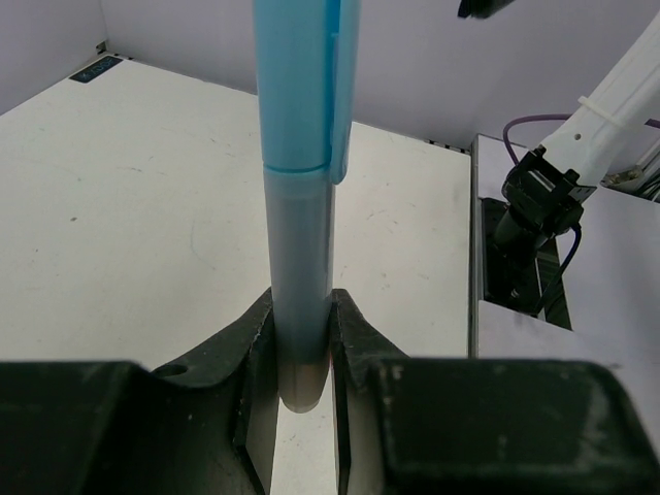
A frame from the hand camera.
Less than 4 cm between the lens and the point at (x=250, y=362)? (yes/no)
No.

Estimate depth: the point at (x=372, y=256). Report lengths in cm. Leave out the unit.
51.5

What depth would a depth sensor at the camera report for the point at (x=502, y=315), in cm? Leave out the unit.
48.4

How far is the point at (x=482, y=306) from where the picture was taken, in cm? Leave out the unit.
48.5

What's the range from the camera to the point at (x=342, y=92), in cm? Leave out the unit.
8.0

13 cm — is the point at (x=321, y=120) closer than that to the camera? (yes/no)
Yes.

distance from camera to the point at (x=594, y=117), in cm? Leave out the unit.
40.5

